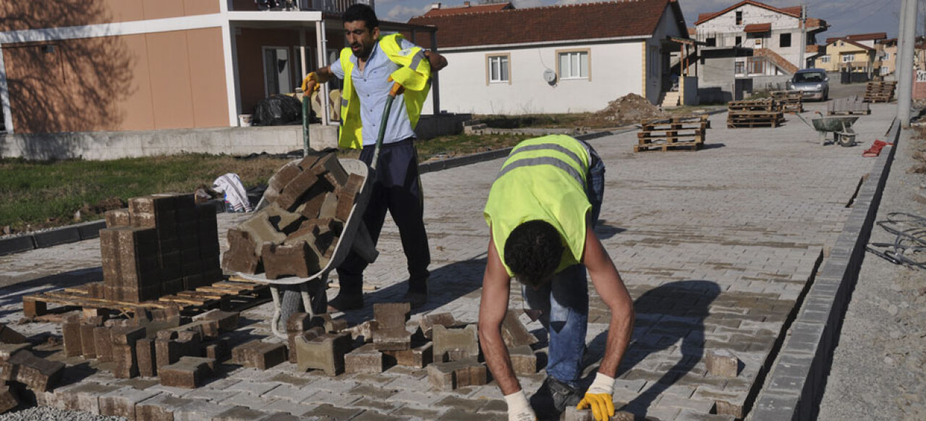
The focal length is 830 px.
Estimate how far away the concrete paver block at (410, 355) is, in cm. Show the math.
Endpoints: (384, 354), (432, 343)
Real span: about 27.9 cm
Apparent span = sqrt((432 - 384)^2 + (354 - 343)^2) = 49 px
Distance = focal length * real span / apparent span = 830 * 27.9 / 49 = 472.6 cm
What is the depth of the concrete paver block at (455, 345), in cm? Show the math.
Endpoints: (432, 342), (478, 342)
Real span: about 25.7 cm
Apparent span = 478 - 432 = 46 px
Distance = focal length * real span / apparent span = 830 * 25.7 / 46 = 463.7 cm
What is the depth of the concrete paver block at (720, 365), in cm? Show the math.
Endpoints: (705, 363), (739, 363)
Real span: about 18.0 cm
Apparent span = 739 - 705 = 34 px
Distance = focal length * real span / apparent span = 830 * 18.0 / 34 = 439.4 cm
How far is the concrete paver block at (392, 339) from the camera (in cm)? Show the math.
Endpoints: (372, 339), (411, 338)
Real span: about 22.0 cm
Apparent span = sqrt((411 - 372)^2 + (339 - 338)^2) = 39 px
Distance = focal length * real span / apparent span = 830 * 22.0 / 39 = 468.2 cm
